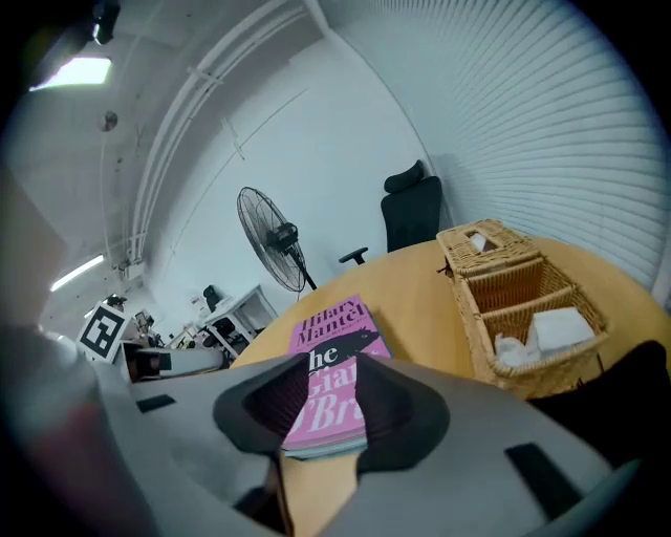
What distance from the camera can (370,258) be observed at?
1.43 m

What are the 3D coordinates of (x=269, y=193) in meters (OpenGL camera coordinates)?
(-0.638, 0.776, -1.364)

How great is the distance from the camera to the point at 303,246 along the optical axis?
1.53m

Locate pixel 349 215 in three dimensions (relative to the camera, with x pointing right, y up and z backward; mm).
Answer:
(113, 500, -1302)

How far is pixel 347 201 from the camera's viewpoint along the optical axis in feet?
4.11

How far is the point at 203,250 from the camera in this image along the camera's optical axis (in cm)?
190.2

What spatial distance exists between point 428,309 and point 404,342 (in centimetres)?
8.2

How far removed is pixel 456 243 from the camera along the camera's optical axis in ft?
0.75

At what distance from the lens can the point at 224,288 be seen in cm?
211.4

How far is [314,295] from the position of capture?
2.071ft

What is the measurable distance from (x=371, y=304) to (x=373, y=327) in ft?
0.56

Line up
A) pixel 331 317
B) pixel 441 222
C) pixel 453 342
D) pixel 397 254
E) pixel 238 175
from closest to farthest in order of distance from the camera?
pixel 453 342 < pixel 331 317 < pixel 397 254 < pixel 441 222 < pixel 238 175

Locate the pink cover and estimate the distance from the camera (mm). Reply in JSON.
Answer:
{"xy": [326, 362], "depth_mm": 199}

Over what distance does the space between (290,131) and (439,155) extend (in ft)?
3.92

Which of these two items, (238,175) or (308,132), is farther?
(238,175)

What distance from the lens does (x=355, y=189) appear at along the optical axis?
3.908 ft

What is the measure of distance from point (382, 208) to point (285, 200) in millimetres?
872

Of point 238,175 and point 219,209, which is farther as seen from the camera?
point 219,209
